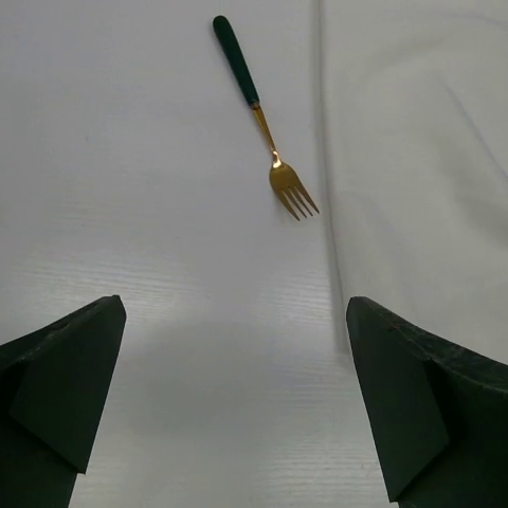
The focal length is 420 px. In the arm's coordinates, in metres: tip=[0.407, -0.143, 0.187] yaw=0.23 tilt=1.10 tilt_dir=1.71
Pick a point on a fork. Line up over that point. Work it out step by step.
Fork: pixel (264, 116)
Where the gripper would land: (206, 325)
Error right in the picture ~ 0.045 m
Error up in the picture ~ 0.171 m
Picture right, in the arm's axes = (cos(yaw), sin(yaw)) = (cos(0.23), sin(0.23)) = (0.974, 0.228)
Picture up, in the arm's axes = (-sin(yaw), cos(yaw)) = (-0.228, 0.974)
Move = error right * picture right + error up * picture up = 0.045 * (0.974, 0.228) + 0.171 * (-0.228, 0.974) = (0.005, 0.177) m
Goal = tip + move = (0.407, -0.143) + (0.005, 0.177) = (0.412, 0.034) m
Distance to move = sqrt(0.005**2 + 0.177**2) = 0.177 m
Lined up before the move (within 0.02 m)? 0.177 >= 0.02, so no
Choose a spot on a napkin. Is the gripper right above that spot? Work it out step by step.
Napkin: pixel (438, 159)
Where the gripper would land: (206, 325)
Error right in the picture ~ 0.204 m
Error up in the picture ~ 0.145 m
Picture right, in the arm's axes = (cos(yaw), sin(yaw)) = (cos(0.23), sin(0.23)) = (0.974, 0.228)
Picture up, in the arm's axes = (-sin(yaw), cos(yaw)) = (-0.228, 0.974)
Move = error right * picture right + error up * picture up = 0.204 * (0.974, 0.228) + 0.145 * (-0.228, 0.974) = (0.166, 0.188) m
Goal = tip + move = (0.407, -0.143) + (0.166, 0.188) = (0.573, 0.045) m
Distance to move = sqrt(0.166**2 + 0.188**2) = 0.251 m
Lined up (within 0.02 m)? 0.251 >= 0.02, so no
